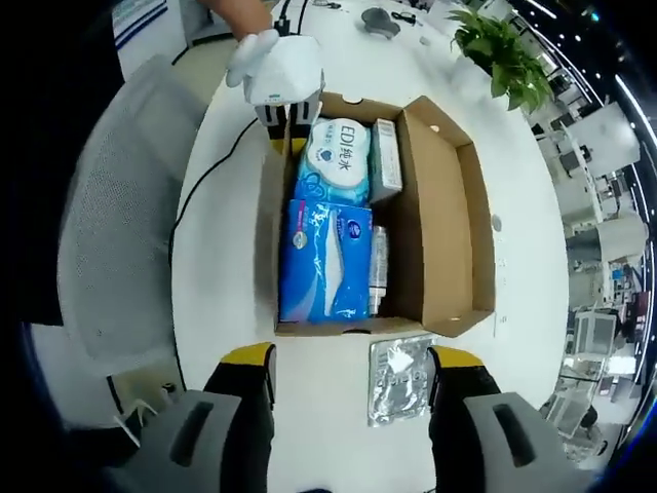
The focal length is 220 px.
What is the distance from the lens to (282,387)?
239 millimetres

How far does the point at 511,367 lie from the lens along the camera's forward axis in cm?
35.6

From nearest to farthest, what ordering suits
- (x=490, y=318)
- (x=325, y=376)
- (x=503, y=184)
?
1. (x=325, y=376)
2. (x=490, y=318)
3. (x=503, y=184)

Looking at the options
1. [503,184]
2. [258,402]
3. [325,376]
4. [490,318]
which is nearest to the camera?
[258,402]

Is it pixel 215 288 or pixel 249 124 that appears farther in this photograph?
pixel 249 124

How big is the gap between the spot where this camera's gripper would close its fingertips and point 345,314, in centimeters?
9.8

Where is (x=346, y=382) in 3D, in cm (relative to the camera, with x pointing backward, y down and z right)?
(-26.1, 18.2, 0.2)

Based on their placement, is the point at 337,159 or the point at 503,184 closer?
the point at 337,159

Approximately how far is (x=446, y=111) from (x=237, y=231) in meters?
0.53

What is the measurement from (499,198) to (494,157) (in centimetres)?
13.1

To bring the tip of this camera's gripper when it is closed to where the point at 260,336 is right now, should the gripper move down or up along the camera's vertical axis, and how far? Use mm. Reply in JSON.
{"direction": "down", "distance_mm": 53}

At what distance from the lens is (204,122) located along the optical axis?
0.855 feet

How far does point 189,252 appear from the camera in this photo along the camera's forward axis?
0.24 m

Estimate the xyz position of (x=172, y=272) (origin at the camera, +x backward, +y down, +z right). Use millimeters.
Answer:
(-226, 29, -235)

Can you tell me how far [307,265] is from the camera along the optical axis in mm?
216

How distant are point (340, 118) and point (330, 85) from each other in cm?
15.0

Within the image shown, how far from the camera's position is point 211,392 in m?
0.06

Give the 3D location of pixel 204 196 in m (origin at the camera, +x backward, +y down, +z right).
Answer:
(-0.251, -0.077, -0.197)

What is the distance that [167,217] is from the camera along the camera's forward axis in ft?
0.76

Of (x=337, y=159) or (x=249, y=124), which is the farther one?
(x=249, y=124)

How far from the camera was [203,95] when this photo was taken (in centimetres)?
25.4

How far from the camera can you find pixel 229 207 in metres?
0.26

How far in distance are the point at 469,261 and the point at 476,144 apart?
33.5 cm

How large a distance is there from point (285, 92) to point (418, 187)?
6.78 inches

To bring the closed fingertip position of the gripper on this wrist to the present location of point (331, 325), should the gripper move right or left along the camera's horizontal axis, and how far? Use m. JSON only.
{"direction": "left", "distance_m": 0.025}

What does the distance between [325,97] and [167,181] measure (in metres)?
0.26

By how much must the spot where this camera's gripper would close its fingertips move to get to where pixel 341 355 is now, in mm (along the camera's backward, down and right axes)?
(-138, 84, -16)
